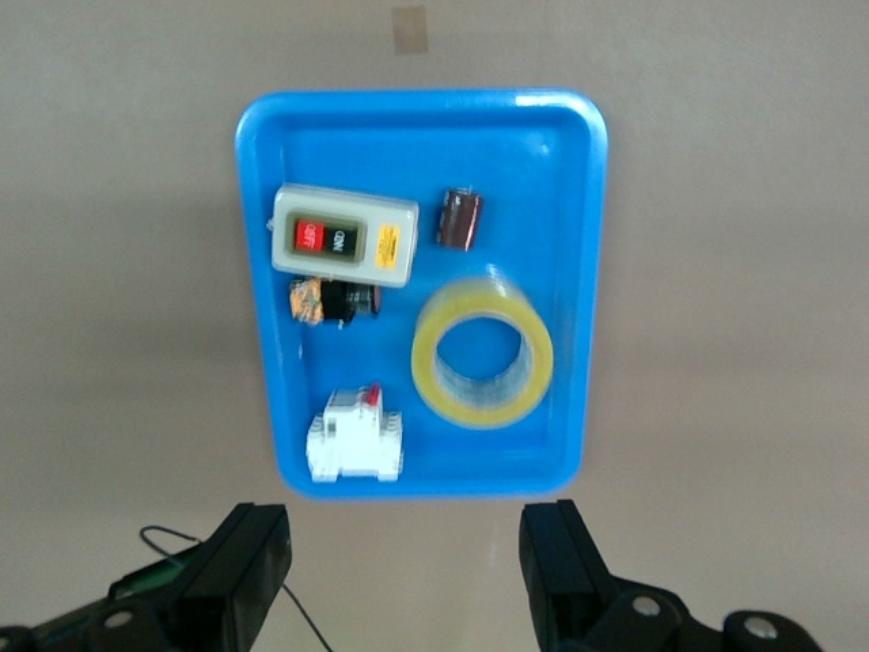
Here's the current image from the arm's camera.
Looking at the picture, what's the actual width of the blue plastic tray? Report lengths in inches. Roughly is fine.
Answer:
10 in.
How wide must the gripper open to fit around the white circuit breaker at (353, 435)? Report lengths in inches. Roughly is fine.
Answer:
3 in.
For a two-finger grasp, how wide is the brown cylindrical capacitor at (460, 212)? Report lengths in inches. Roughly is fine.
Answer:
1 in.
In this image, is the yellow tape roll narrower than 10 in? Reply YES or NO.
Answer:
YES.
